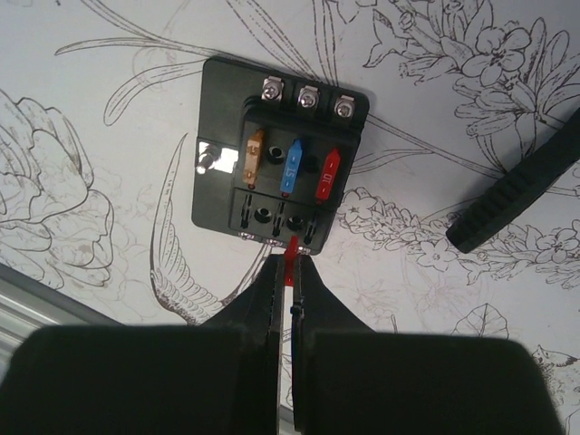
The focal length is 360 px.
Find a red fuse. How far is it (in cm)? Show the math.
Pixel: (333, 160)
Edge pixels: (320, 200), (336, 149)
Size in the image = √((336 − 320)² + (200 − 149)²) = 53 px
Actual size ≈ 2.1 cm
Depth = focal length × actual size / size in the image = 360 × 2.1 / 53 = 14.3 cm
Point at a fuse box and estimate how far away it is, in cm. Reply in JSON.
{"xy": [278, 133], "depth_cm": 14.0}
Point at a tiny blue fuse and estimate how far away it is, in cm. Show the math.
Pixel: (294, 153)
Edge pixels: (285, 193), (298, 138)
Size in the image = √((298 − 285)² + (193 − 138)²) = 57 px
Actual size ≈ 2.2 cm
Depth = focal length × actual size / size in the image = 360 × 2.2 / 57 = 13.9 cm
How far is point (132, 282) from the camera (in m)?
0.23
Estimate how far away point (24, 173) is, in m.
0.19
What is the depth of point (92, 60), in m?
0.15
